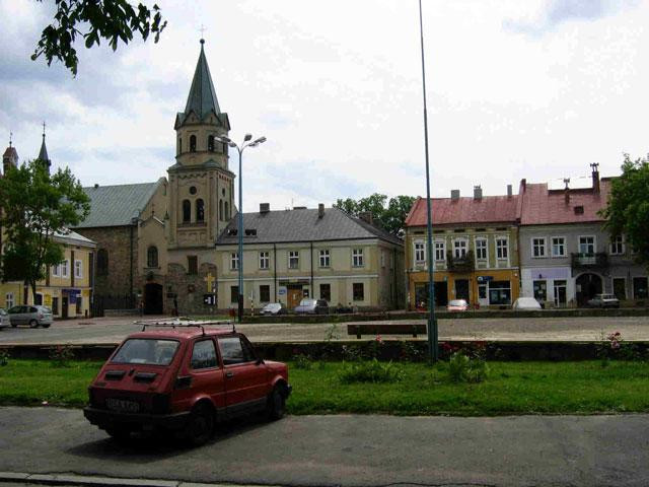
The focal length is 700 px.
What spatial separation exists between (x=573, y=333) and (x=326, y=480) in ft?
55.6

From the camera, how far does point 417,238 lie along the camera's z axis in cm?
6275

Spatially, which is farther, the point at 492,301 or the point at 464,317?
the point at 492,301

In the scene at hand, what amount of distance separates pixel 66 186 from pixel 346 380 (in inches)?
1634

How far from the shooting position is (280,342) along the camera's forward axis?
17.4m

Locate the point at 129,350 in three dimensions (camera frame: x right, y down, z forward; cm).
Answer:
(-265, 145, 945)

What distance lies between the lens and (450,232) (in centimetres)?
6209

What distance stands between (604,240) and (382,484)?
184 ft

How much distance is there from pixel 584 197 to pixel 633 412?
180 ft

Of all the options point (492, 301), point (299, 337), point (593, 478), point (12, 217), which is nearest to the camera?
point (593, 478)

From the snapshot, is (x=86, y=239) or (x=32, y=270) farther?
(x=86, y=239)

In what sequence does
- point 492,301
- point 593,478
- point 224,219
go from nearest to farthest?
point 593,478
point 492,301
point 224,219

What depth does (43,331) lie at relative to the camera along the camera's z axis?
38.9 m

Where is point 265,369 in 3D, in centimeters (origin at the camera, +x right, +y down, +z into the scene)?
(-90, 192, 1057)

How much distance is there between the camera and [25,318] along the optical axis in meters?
44.6

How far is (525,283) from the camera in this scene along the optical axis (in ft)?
194

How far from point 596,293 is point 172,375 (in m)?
54.7

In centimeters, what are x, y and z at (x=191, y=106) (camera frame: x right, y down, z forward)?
(-1358, -1400, 7081)

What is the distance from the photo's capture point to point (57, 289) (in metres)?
61.1

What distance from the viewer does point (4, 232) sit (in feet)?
164

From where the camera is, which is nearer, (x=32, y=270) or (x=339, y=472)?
(x=339, y=472)

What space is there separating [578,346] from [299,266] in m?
49.9

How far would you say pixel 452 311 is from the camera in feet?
115
